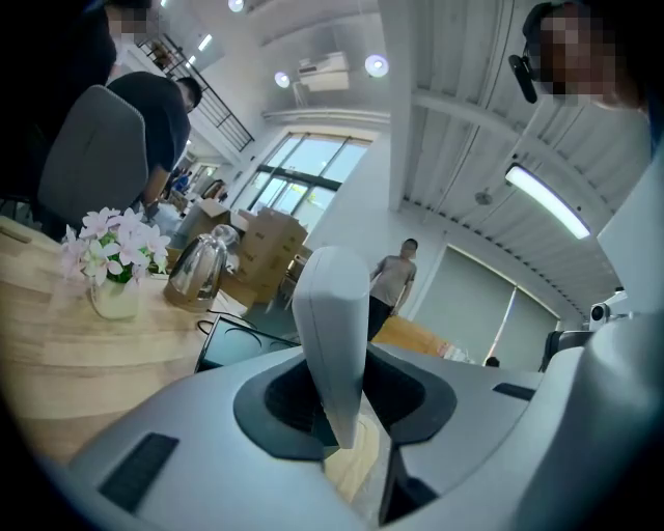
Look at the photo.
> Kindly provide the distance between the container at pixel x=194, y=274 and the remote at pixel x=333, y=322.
0.42 meters
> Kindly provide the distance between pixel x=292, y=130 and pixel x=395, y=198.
4.86 meters
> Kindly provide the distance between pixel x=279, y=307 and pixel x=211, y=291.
1.71 meters
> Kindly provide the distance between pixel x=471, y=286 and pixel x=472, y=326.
0.69 meters
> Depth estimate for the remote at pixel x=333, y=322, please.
0.07 meters
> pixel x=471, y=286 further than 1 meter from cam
Yes
